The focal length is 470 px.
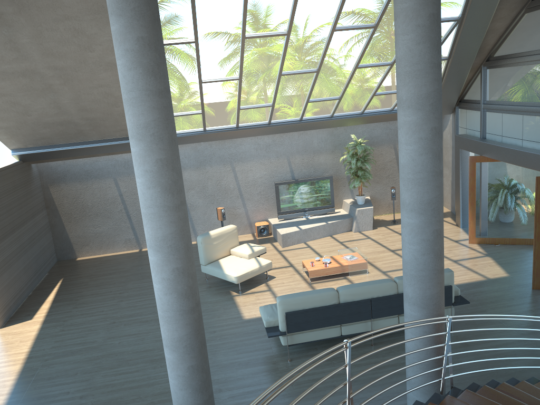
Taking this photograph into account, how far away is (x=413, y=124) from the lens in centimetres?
403

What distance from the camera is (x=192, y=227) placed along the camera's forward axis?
12.6 meters

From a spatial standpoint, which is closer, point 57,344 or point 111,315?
point 57,344

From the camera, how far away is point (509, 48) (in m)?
8.98

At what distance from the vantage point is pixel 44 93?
8.41m

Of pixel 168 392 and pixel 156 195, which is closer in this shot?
pixel 156 195

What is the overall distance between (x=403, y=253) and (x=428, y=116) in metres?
1.31

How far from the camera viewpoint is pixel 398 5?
389cm

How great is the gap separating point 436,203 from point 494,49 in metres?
6.82

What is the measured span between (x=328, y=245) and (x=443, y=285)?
688 cm

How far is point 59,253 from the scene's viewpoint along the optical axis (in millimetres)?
12139

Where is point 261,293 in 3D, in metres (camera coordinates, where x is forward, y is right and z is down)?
(8.94, -0.17, 1.75)

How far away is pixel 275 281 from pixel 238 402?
3.76m

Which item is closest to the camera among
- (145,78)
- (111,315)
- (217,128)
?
(145,78)

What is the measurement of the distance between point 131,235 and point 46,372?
564 cm

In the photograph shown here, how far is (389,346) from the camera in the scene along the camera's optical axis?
356 cm

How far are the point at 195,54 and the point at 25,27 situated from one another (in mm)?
2566

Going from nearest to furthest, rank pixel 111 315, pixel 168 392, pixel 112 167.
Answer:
pixel 168 392 → pixel 111 315 → pixel 112 167

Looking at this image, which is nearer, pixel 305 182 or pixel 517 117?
pixel 517 117

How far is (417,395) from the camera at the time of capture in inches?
183

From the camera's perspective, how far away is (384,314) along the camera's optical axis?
22.0 ft

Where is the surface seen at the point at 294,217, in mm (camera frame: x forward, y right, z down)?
(12524, 657, 388)

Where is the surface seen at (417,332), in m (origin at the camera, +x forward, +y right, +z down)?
(4.49, 1.42, 1.25)
